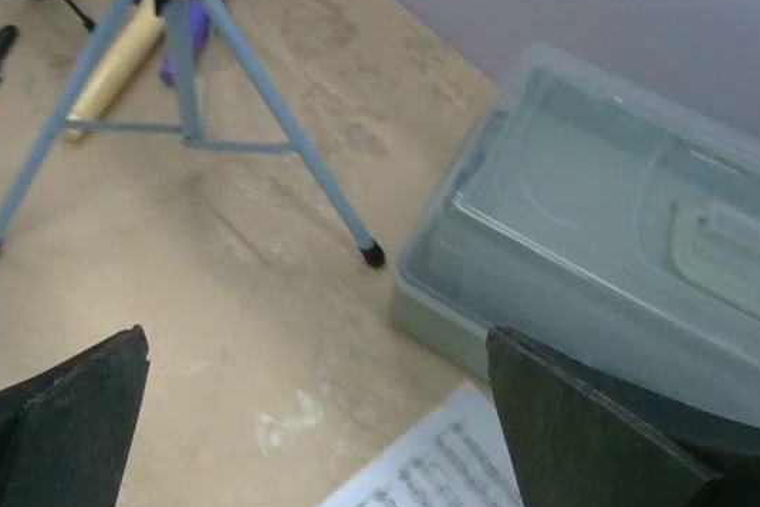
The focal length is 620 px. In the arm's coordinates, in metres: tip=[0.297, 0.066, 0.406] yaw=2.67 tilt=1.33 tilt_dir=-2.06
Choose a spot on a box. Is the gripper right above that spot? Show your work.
Box: pixel (627, 233)
Where the gripper would land: below the picture
Offset right in the picture ~ 0.214 m
Offset up in the picture ~ 0.145 m
Picture right, in the arm's axes = (cos(yaw), sin(yaw)) = (cos(2.67), sin(2.67)) = (-0.891, 0.454)
Picture up, in the arm's axes = (-sin(yaw), cos(yaw)) = (-0.454, -0.891)
Move = offset right * picture right + offset up * picture up = 0.214 * (-0.891, 0.454) + 0.145 * (-0.454, -0.891) = (-0.257, -0.032) m
New position = tip + move = (0.297, 0.066) + (-0.257, -0.032) = (0.040, 0.034) m
Length of the move = sqrt((-0.257)**2 + (-0.032)**2) = 0.259 m
Lined up (within 0.02 m)? 0.259 >= 0.02, so no
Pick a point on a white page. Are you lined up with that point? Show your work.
White page: pixel (438, 482)
Where the gripper would land: below the picture
Offset right in the picture ~ 0.130 m
Offset up in the picture ~ 0.033 m
Picture right, in the arm's axes = (cos(yaw), sin(yaw)) = (cos(2.67), sin(2.67)) = (-0.891, 0.454)
Picture up, in the arm's axes = (-sin(yaw), cos(yaw)) = (-0.454, -0.891)
Move = offset right * picture right + offset up * picture up = 0.130 * (-0.891, 0.454) + 0.033 * (-0.454, -0.891) = (-0.131, 0.030) m
New position = tip + move = (0.297, 0.066) + (-0.131, 0.030) = (0.166, 0.096) m
Length of the move = sqrt((-0.131)**2 + 0.030**2) = 0.134 m
Lined up (within 0.02 m)? 0.134 >= 0.02, so no
